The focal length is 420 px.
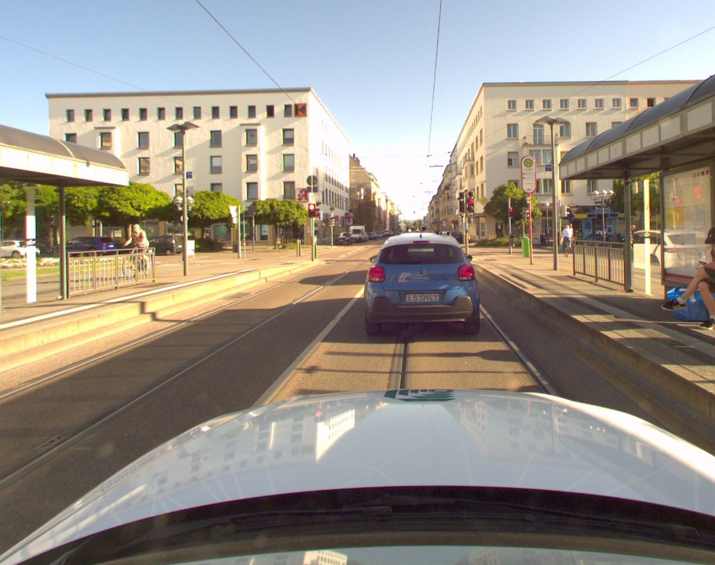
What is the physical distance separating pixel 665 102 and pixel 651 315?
276 centimetres

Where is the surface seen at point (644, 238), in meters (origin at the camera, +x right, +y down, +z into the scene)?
(5.27, -0.77, 7.09)

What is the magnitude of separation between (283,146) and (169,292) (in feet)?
138

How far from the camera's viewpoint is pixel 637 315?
213 inches

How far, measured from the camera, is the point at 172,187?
167 feet

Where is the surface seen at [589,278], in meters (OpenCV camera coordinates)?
(5.65, -0.07, 9.70)

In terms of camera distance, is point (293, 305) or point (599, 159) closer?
point (599, 159)

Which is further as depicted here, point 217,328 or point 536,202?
point 536,202

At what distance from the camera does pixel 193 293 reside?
10133 millimetres

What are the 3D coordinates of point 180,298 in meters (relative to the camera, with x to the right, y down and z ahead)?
(-3.65, 0.27, 9.60)

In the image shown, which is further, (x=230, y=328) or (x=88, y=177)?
(x=88, y=177)

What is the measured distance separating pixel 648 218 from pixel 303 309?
673 cm

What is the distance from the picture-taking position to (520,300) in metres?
7.94

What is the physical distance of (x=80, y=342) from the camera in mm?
6754

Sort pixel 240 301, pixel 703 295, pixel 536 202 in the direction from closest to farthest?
pixel 703 295, pixel 240 301, pixel 536 202

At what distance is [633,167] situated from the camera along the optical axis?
6.34 metres

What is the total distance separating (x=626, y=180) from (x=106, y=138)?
6088cm

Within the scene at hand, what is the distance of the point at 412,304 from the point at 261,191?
151 ft

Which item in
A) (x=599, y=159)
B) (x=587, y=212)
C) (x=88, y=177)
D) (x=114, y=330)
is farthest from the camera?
(x=587, y=212)

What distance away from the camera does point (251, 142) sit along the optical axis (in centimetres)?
4961

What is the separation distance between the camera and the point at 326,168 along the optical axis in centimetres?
5726

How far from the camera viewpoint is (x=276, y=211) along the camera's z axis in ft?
127

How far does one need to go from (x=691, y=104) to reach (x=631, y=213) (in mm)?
4357
